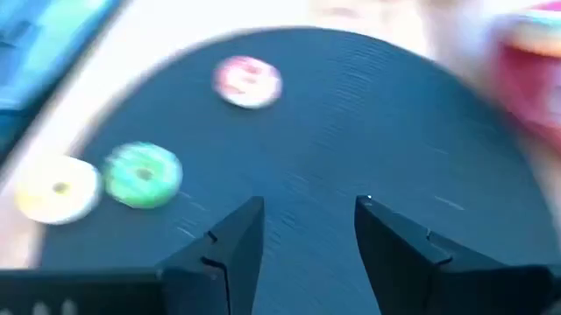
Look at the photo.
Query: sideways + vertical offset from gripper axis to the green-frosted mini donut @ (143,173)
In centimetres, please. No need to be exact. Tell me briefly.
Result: Shift 12 cm to the left and 3 cm down.
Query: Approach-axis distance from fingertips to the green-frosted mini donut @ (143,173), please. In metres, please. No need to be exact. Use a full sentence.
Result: The forward offset of the green-frosted mini donut @ (143,173) from the gripper's fingertips along the gripper's pointing direction is 0.11 m.
